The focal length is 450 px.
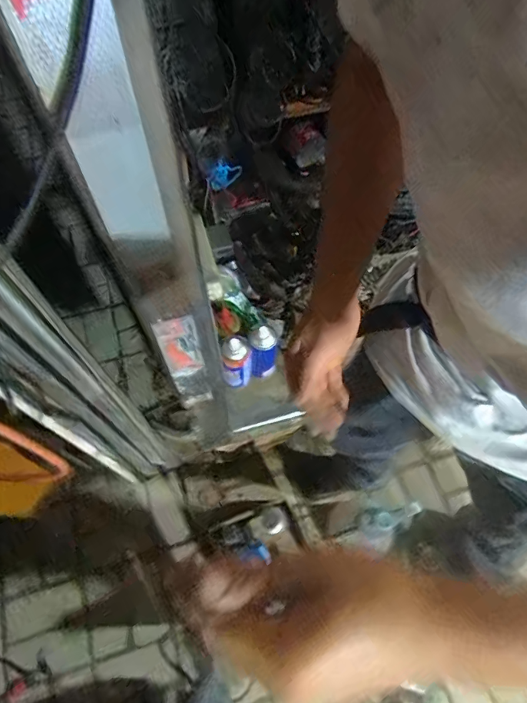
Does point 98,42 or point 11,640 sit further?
point 11,640

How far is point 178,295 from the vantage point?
497 millimetres

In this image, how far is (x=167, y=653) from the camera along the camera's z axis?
1036 mm

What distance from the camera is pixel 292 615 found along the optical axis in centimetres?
20.2

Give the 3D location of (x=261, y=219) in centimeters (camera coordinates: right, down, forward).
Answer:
(-0.4, -28.4, 98.0)

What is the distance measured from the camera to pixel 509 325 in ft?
0.905

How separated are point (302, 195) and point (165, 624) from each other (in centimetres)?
104.8

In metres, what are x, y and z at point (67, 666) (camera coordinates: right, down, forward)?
(-0.455, 0.733, 1.053)

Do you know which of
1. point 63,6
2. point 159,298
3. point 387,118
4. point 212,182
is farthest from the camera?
point 212,182

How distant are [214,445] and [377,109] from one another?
2.740 ft

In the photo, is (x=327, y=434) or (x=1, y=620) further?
(x=1, y=620)

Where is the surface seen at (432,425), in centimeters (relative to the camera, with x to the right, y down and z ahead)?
(20.4, 9.0, 54.8)

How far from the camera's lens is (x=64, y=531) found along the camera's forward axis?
1155 millimetres

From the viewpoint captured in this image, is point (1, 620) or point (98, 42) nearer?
point (98, 42)

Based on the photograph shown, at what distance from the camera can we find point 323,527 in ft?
3.939

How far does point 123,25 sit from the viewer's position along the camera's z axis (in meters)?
0.257

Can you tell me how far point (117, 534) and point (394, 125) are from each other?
1.123 m

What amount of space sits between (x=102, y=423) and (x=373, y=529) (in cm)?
61.5

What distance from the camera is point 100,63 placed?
0.262 meters

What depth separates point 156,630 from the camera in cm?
108.2

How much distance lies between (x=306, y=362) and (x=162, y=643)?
0.944 m

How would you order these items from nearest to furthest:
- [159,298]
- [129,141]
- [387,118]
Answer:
1. [129,141]
2. [387,118]
3. [159,298]

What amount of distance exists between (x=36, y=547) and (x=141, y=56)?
1201 millimetres
